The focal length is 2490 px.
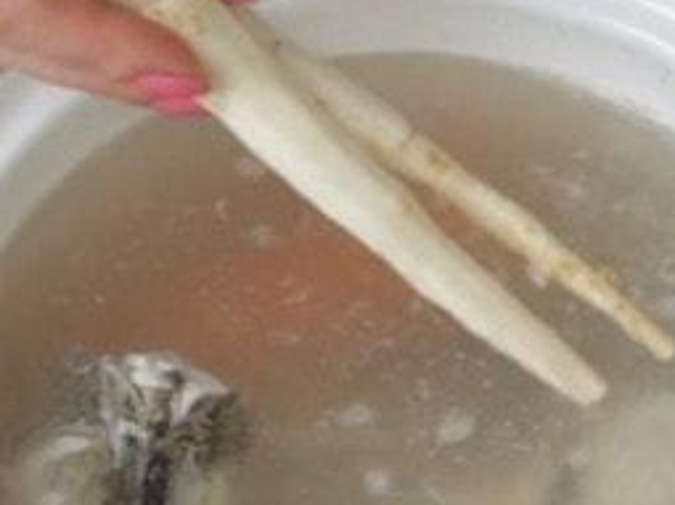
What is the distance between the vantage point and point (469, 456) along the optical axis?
28.3 inches

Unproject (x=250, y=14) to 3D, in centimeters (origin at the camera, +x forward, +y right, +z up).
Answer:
(68, -2, 6)

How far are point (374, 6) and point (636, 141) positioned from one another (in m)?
0.09

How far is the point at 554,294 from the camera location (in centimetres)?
75

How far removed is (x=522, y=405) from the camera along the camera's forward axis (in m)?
0.73

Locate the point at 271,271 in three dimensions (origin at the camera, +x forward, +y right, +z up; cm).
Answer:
(76, -2, -1)

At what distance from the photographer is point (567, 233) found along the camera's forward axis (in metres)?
0.76

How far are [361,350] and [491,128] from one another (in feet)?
0.29

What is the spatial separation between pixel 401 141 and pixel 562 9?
0.10m

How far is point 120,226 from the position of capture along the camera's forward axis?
2.50 feet

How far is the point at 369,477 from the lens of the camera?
0.72 m

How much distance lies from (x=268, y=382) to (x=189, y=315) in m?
0.03

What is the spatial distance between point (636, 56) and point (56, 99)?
176 mm

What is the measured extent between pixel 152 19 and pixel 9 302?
0.13 metres

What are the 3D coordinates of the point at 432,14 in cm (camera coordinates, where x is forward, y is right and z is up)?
(77, 3, 7)

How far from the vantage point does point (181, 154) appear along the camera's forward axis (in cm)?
78

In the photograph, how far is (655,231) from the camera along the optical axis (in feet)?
2.49

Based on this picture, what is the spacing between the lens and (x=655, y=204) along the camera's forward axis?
30.1 inches
